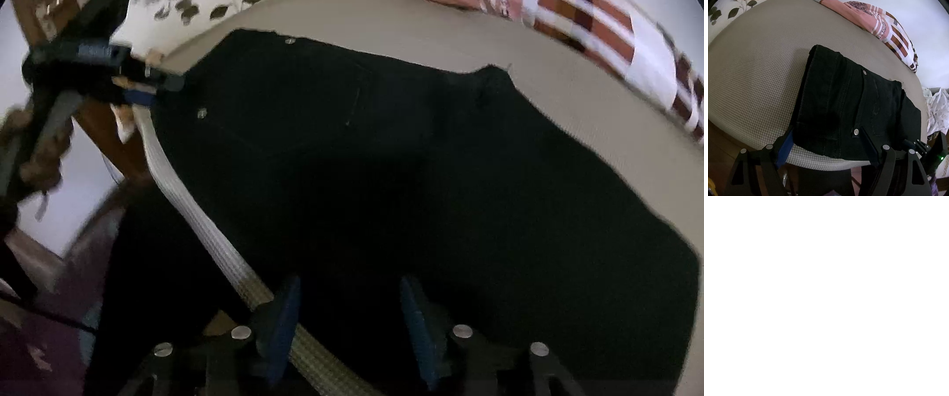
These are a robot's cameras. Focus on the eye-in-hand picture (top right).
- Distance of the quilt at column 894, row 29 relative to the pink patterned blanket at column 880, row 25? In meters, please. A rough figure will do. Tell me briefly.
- About 0.10 m.
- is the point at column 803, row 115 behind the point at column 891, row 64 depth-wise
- no
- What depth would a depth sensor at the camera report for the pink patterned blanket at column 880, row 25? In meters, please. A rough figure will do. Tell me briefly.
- About 0.31 m from the camera.
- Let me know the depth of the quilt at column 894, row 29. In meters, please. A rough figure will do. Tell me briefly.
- Close to 0.32 m.
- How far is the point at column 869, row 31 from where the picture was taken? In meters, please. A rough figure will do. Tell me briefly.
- About 0.35 m.
